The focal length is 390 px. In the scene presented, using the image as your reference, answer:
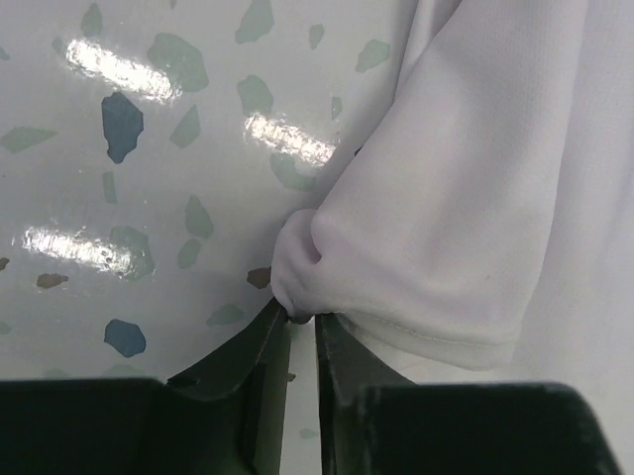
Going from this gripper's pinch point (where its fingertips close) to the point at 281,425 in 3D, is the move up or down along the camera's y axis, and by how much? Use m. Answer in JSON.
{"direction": "down", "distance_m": 0.033}

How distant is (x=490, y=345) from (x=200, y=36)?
14.5cm

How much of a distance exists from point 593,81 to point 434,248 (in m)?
0.090

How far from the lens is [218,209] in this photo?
0.452 ft

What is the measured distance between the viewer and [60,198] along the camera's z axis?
0.123 m

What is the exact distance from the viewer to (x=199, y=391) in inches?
2.55

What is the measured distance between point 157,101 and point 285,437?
14.2 centimetres

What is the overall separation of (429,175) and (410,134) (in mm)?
16

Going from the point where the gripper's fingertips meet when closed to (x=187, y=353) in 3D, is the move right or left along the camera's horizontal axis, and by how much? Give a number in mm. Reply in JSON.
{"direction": "left", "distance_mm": 43}

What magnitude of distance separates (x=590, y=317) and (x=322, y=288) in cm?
14.1

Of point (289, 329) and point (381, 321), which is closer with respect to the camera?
point (381, 321)

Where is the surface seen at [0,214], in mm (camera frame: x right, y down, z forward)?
(-101, -8, 119)

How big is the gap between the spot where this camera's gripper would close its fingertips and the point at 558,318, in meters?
0.121

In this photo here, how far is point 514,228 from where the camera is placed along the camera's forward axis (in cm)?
13.1

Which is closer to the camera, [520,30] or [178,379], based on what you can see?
[178,379]

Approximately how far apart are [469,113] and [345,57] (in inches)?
1.91

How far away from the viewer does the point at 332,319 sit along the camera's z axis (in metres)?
0.114

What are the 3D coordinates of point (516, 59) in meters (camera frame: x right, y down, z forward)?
(0.062, -0.058, 0.122)

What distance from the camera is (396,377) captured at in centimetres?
7.5

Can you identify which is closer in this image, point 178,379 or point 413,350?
point 178,379

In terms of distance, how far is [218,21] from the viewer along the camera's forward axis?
0.125 metres

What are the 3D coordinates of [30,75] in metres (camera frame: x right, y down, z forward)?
(-0.088, -0.049, 0.114)

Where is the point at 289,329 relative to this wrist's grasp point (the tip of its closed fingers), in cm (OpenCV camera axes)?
(-0.5, 1.1, 0.7)

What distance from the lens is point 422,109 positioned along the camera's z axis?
13.5 cm

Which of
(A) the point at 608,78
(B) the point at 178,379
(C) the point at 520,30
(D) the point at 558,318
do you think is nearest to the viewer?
(B) the point at 178,379

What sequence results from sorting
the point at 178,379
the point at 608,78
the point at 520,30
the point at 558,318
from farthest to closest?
the point at 558,318, the point at 608,78, the point at 520,30, the point at 178,379

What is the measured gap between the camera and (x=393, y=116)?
13.7 centimetres
